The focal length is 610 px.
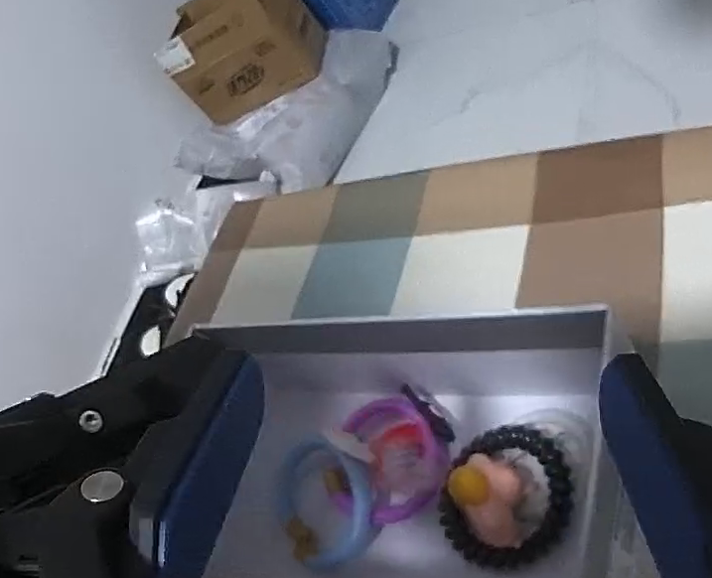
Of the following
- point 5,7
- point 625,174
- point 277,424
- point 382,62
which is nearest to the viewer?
point 625,174

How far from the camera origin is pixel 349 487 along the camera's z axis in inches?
9.23

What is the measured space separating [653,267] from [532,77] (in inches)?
33.41

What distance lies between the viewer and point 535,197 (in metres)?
0.276

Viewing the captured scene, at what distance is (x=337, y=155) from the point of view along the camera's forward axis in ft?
3.626

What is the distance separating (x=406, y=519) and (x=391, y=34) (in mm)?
1268

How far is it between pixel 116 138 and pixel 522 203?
102.6 cm

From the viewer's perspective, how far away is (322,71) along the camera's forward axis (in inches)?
44.17

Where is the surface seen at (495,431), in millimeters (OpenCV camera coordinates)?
(48, 52, 211)

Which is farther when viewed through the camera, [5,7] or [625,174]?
[5,7]

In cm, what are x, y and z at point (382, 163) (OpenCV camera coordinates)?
(4.6, -22.1, 106.7)

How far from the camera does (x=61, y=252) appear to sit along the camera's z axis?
103.0 centimetres

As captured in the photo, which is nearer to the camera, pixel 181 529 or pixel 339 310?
pixel 181 529

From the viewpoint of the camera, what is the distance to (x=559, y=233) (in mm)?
258

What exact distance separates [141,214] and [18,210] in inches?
9.86

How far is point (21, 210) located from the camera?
968 millimetres

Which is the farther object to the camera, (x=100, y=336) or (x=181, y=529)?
(x=100, y=336)

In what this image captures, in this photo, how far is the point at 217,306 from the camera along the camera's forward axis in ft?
1.213

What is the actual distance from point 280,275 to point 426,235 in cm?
9.4

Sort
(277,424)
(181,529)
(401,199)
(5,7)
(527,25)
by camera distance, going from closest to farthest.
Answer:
(181,529) < (277,424) < (401,199) < (5,7) < (527,25)

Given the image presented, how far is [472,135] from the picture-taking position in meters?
0.980

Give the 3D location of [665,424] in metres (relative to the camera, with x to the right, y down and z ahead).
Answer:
(0.047, 0.022, 0.085)

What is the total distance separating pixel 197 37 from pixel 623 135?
2.534 ft
